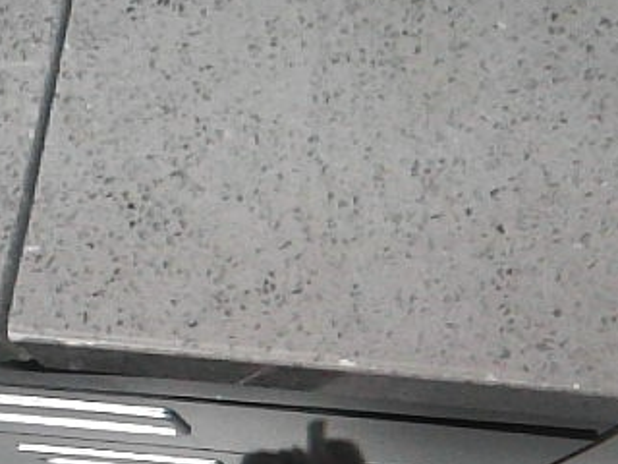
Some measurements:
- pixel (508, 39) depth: 293 mm.
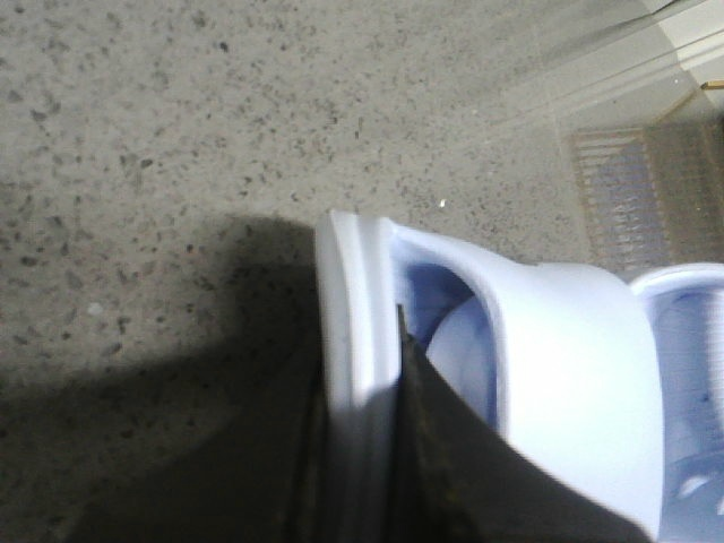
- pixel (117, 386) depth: 111 mm.
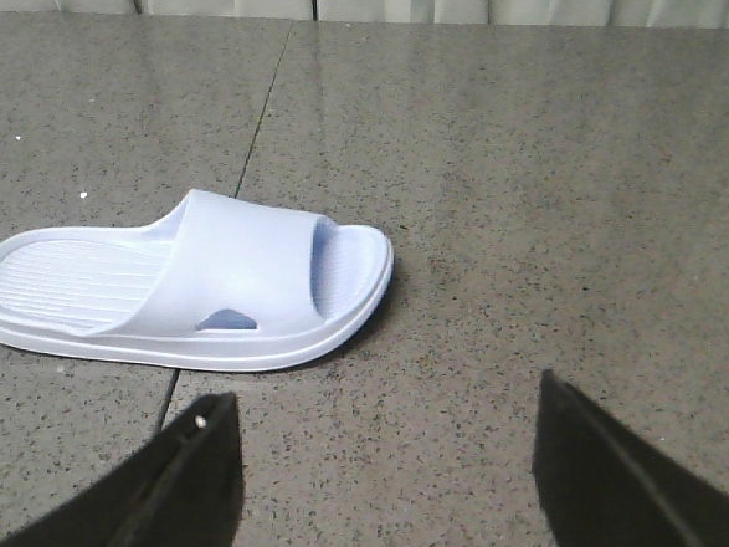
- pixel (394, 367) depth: 337 mm.
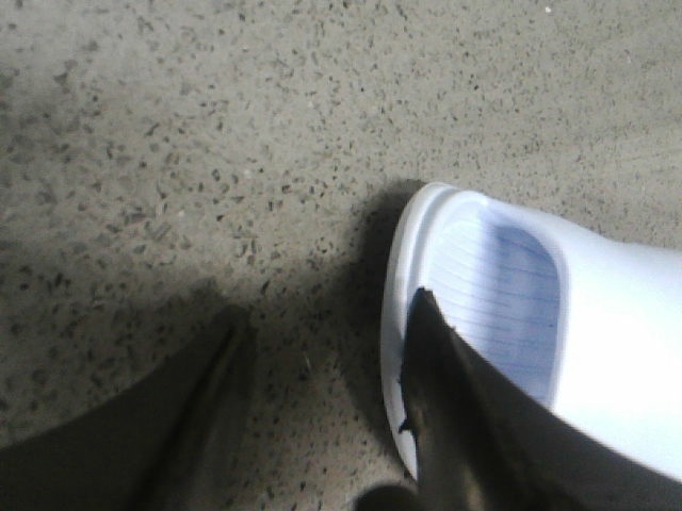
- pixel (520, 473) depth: 69 mm.
